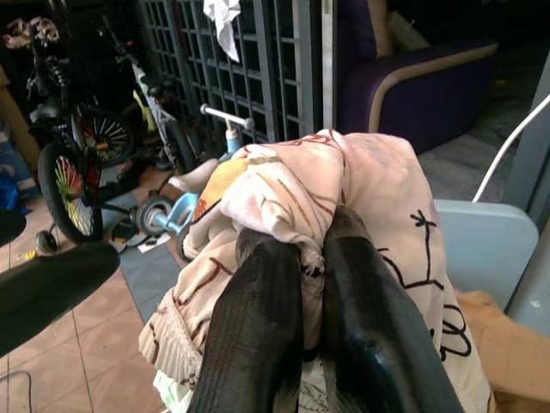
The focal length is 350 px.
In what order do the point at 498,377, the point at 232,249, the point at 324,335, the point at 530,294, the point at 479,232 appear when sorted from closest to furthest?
the point at 324,335, the point at 232,249, the point at 498,377, the point at 479,232, the point at 530,294

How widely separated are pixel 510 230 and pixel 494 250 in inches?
1.21

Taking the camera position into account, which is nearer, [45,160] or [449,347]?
[449,347]

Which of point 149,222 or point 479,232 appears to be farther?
point 149,222

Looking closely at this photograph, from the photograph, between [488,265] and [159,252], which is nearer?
[488,265]

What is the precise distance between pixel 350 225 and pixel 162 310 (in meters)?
0.06

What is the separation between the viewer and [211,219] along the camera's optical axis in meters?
0.09

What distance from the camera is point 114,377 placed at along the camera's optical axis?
983mm

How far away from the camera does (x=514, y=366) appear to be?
24.6 centimetres

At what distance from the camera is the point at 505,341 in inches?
10.41

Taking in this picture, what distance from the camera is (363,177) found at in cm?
10.7

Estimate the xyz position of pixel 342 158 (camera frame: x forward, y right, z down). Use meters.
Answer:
(0.100, 0.019, -0.012)

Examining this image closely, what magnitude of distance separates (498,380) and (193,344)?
0.810 ft

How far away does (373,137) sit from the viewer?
131mm

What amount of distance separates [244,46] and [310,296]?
1.40m

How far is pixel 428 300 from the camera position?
0.11 meters

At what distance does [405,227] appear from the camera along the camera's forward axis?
111 mm

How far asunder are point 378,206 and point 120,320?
1.23 meters

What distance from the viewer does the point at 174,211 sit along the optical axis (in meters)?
1.39

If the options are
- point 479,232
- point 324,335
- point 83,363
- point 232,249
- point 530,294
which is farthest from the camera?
point 83,363

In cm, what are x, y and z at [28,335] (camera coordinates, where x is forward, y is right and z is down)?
(13.8, -9.8, 5.4)

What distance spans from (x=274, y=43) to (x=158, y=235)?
0.88 meters

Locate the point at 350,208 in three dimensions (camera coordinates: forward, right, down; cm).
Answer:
(9.5, 2.0, 0.2)
